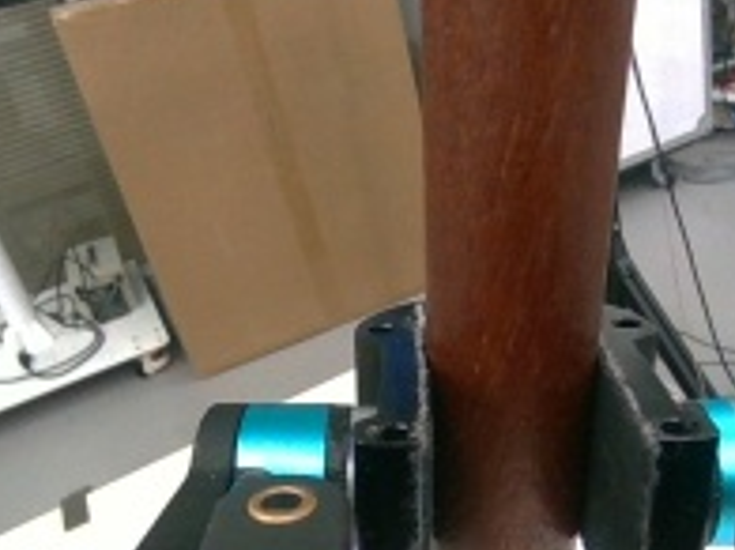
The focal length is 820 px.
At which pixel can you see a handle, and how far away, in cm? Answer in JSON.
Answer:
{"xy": [529, 231], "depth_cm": 8.2}

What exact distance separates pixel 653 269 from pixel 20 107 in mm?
1818

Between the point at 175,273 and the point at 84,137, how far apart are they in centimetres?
70.7

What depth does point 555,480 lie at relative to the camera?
93 mm

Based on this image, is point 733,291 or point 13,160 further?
point 13,160

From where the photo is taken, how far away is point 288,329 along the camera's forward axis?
2.194 meters

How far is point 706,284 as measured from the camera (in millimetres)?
1976

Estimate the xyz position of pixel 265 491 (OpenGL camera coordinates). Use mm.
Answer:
(-9, -19, -70)

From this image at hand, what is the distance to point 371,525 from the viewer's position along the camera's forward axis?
0.079 m

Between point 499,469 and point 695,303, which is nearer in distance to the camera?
point 499,469

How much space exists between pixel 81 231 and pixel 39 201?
0.479ft

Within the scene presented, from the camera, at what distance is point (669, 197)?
2.440 m

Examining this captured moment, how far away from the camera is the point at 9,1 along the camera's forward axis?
1101 millimetres

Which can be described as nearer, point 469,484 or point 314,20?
point 469,484

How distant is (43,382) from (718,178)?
6.588ft

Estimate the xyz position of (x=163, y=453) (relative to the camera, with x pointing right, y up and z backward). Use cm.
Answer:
(-46.6, -41.4, -188.7)

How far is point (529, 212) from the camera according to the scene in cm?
8.1

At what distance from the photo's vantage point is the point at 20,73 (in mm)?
2400
